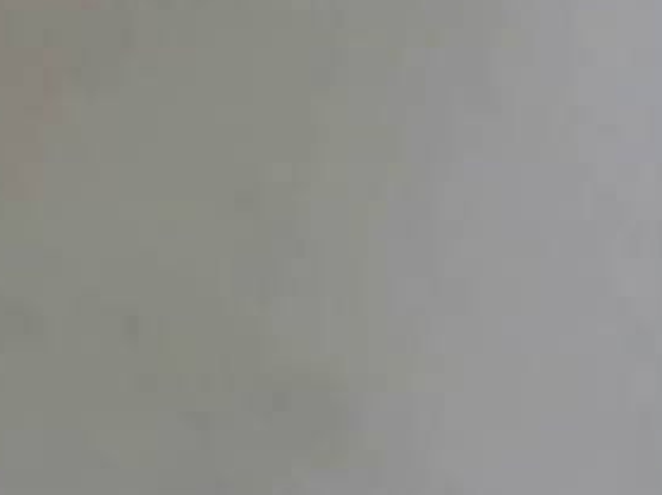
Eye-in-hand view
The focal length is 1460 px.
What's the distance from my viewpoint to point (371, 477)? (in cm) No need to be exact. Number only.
41
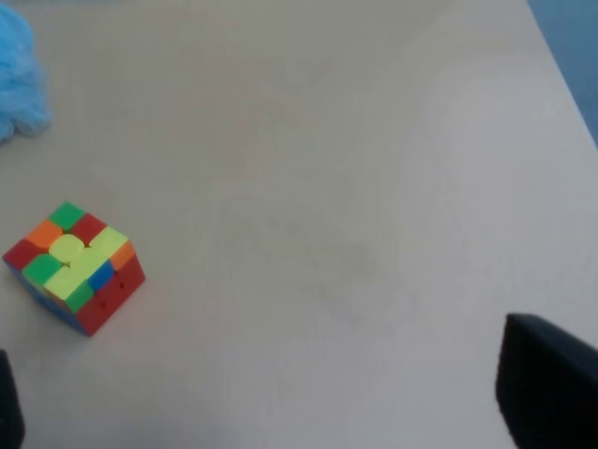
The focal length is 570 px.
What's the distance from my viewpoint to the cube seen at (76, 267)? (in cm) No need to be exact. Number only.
35
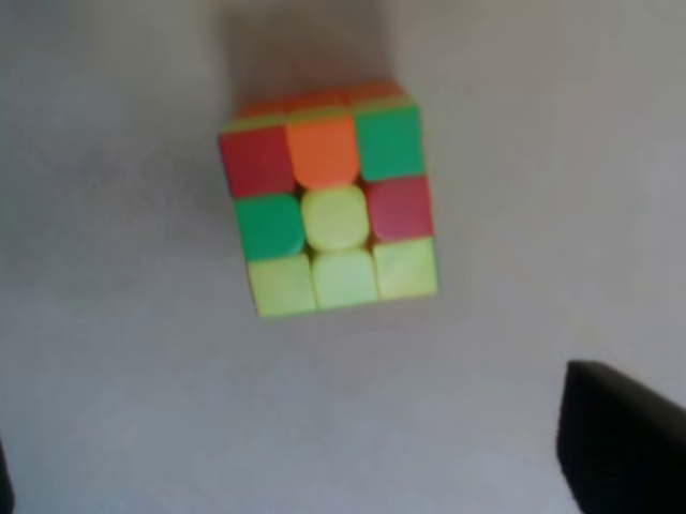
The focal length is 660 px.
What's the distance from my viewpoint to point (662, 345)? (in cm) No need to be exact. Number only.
28
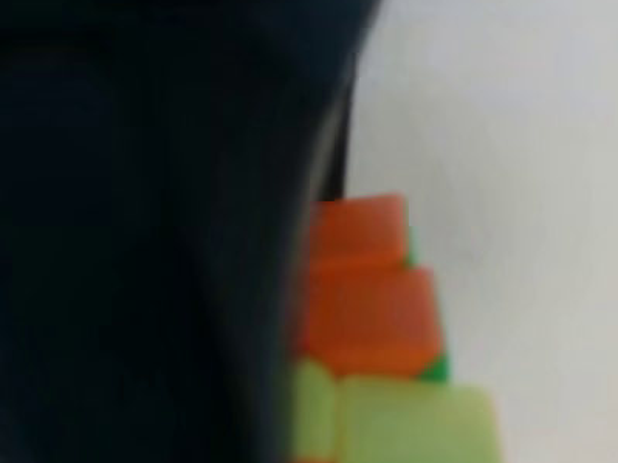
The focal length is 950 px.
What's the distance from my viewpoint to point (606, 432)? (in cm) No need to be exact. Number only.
42
